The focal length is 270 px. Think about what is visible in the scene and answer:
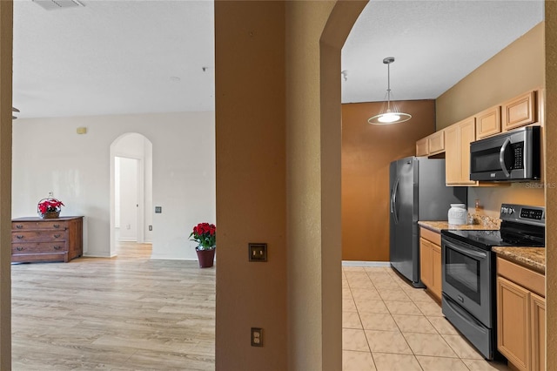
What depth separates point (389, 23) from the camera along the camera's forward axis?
2518 millimetres

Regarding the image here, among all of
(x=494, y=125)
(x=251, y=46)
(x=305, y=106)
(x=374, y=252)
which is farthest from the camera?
(x=374, y=252)

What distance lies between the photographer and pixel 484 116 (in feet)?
9.47

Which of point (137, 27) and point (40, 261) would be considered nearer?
point (137, 27)

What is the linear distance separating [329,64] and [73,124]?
6.30m

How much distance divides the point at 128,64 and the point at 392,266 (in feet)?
15.7

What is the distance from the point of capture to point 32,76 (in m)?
3.59

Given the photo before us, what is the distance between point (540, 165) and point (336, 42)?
6.72ft

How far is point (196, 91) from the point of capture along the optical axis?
13.9 feet

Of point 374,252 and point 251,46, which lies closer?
point 251,46

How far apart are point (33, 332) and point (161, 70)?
122 inches

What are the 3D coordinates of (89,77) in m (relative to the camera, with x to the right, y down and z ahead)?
(-2.53, -1.44, 3.67)

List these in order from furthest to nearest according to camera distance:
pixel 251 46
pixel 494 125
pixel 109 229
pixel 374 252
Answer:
pixel 109 229
pixel 374 252
pixel 494 125
pixel 251 46

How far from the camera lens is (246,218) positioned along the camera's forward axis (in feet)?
5.45

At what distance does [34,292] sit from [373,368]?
431 cm

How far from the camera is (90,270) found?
4664 millimetres

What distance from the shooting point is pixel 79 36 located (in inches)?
105

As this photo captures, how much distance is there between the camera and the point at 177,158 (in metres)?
5.34

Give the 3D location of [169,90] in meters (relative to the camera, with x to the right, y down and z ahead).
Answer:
(-1.64, -1.43, 4.14)

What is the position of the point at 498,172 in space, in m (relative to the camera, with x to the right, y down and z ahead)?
(2.02, -0.12, 2.53)

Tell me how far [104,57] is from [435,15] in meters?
3.39

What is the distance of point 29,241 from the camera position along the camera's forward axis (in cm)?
504

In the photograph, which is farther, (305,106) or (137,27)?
(137,27)
